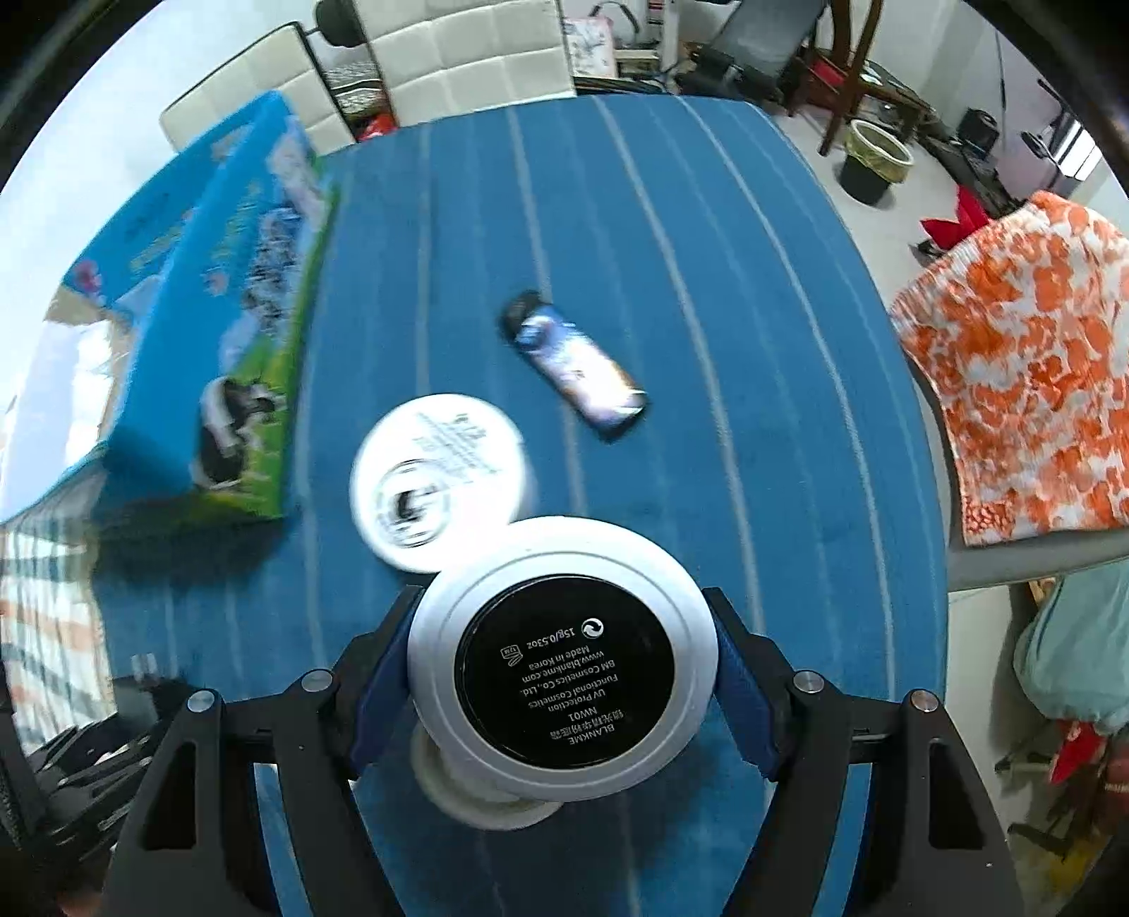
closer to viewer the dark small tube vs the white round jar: white round jar
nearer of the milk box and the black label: black label
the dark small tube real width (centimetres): 2.8
